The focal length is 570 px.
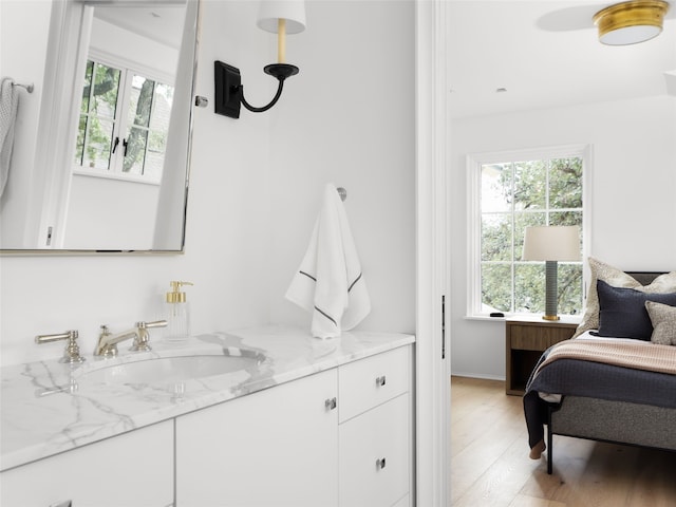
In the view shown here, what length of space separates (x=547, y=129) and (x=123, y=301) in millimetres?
4374

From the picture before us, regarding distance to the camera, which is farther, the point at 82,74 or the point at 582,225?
the point at 582,225

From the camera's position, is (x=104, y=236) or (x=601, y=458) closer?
(x=104, y=236)

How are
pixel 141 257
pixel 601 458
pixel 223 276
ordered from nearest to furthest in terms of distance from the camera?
1. pixel 141 257
2. pixel 223 276
3. pixel 601 458

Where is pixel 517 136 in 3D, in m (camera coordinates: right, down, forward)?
(1.61, -1.05, 5.14)

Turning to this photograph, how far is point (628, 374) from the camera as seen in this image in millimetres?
2859

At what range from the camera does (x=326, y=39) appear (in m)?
2.01

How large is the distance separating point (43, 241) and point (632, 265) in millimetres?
4488

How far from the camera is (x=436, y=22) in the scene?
179cm

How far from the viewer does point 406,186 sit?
1.86 m

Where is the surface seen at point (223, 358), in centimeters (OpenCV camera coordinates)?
(-32, 29, 159)

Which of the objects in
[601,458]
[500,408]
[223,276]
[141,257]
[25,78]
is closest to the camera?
[25,78]

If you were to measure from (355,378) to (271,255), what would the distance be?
2.29ft

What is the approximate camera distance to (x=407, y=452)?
1.83 metres

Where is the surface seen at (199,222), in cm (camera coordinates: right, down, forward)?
(-45, -10, 184)

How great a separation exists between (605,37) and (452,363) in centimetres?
318

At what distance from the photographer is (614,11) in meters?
3.06

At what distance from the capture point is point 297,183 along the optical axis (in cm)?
207

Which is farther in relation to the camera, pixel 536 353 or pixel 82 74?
pixel 536 353

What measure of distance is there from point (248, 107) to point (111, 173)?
503 mm

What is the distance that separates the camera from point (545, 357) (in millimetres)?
3441

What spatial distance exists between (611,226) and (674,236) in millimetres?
458

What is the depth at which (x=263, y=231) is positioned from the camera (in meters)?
2.10
